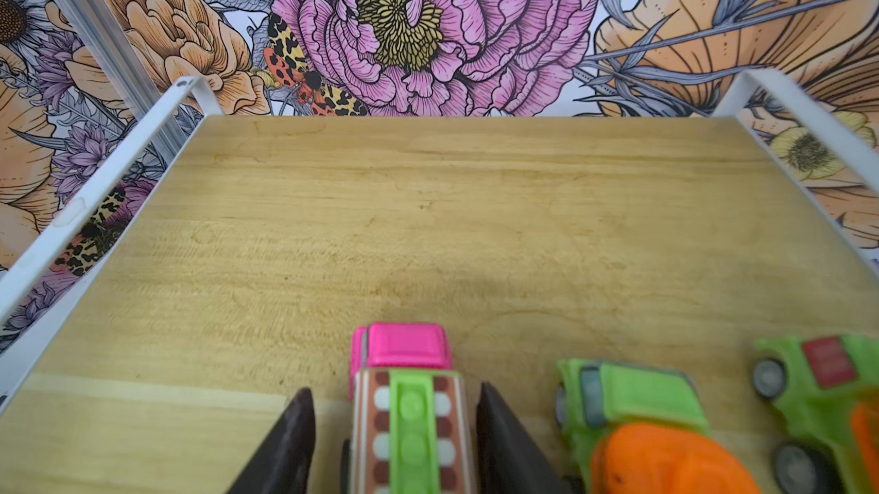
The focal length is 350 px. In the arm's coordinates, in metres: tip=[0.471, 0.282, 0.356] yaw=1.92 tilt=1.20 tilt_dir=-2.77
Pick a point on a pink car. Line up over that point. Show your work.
Pink car: at (389, 345)
Going straight down, the gripper lands at: (391, 405)
Error right in the image ~ 0.001 m
Error up in the image ~ 0.009 m
Image right, in the arm's axes = (cos(yaw), sin(yaw)) = (cos(1.92), sin(1.92)) = (-0.342, 0.940)
Image up, in the arm's axes = (-sin(yaw), cos(yaw)) = (-0.940, -0.342)
Move = error right * image right + error up * image up = 0.001 * (-0.342, 0.940) + 0.009 * (-0.940, -0.342) = (-0.009, -0.002) m
Goal = tip + move = (0.471, 0.282) + (-0.009, -0.002) = (0.462, 0.280) m
Length of the move = sqrt((-0.009)**2 + (-0.002)**2) = 0.009 m
Already lined up (within 0.02 m)? 0.009 < 0.02, so yes
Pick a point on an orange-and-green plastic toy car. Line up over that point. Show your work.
Orange-and-green plastic toy car: at (629, 413)
Going straight down, the gripper lands at: (391, 405)
Error right in the image ~ 0.052 m
Error up in the image ~ -0.007 m
Image right, in the arm's axes = (cos(yaw), sin(yaw)) = (cos(1.92), sin(1.92)) = (-0.342, 0.940)
Image up, in the arm's axes = (-sin(yaw), cos(yaw)) = (-0.940, -0.342)
Move = error right * image right + error up * image up = 0.052 * (-0.342, 0.940) + (-0.007) * (-0.940, -0.342) = (-0.011, 0.051) m
Goal = tip + move = (0.471, 0.282) + (-0.011, 0.051) = (0.460, 0.333) m
Length of the move = sqrt((-0.011)**2 + 0.051**2) = 0.052 m
Already lined up (within 0.02 m)? 0.052 >= 0.02, so no
